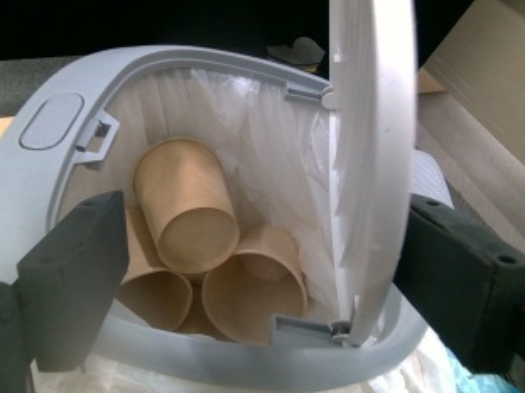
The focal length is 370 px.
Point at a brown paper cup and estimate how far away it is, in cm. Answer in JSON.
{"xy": [179, 183], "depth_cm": 24.1}
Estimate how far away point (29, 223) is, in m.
0.143
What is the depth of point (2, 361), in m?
0.050
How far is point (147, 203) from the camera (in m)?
0.250
